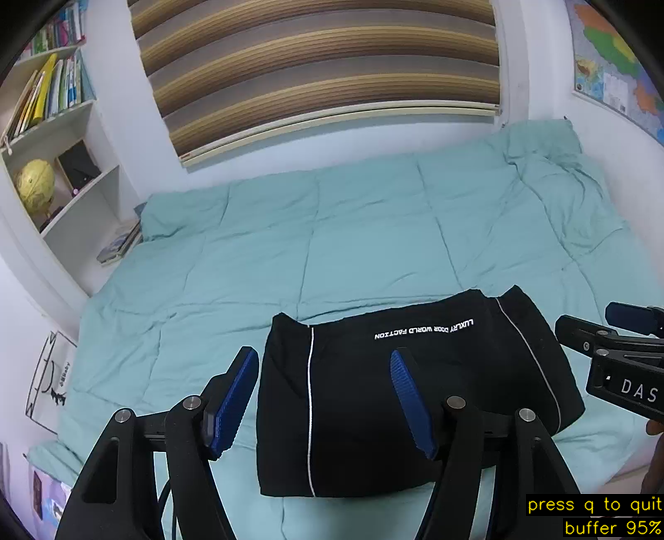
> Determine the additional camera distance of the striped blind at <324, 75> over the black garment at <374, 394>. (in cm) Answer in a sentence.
The offset in depth of the striped blind at <324, 75> relative to the black garment at <374, 394> is 29.9 centimeters.
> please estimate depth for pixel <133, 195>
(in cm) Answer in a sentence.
The depth of pixel <133, 195> is 93.5 centimeters.
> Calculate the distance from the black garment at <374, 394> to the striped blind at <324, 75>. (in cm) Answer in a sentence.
The actual distance between the black garment at <374, 394> and the striped blind at <324, 75> is close to 96.9 centimeters.
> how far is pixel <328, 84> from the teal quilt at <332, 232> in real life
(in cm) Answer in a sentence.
Going straight from the teal quilt at <332, 232> to pixel <328, 84> covers 56.5 centimeters.
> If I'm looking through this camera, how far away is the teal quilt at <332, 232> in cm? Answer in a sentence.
The teal quilt at <332, 232> is at a depth of 73.7 centimeters.
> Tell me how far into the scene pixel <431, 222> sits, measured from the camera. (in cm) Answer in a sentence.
Seen from the camera, pixel <431, 222> lies at a depth of 69.4 centimeters.
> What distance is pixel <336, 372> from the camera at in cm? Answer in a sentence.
The estimated depth of pixel <336, 372> from the camera is 42.3 centimeters.
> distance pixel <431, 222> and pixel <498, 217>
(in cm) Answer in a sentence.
The distance separating pixel <431, 222> and pixel <498, 217> is roughly 22.2 centimeters.
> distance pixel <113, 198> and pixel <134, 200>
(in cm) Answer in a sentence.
The distance from pixel <113, 198> to pixel <134, 200> is 14.8 centimeters.
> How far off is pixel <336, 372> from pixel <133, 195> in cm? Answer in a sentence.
Pixel <336, 372> lies at a distance from pixel <133, 195> of about 124.0 centimeters.
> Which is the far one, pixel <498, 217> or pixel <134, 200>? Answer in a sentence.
Seen from the camera, of pixel <498, 217> and pixel <134, 200> the further one is pixel <134, 200>.
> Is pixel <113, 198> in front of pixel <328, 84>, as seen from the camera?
no
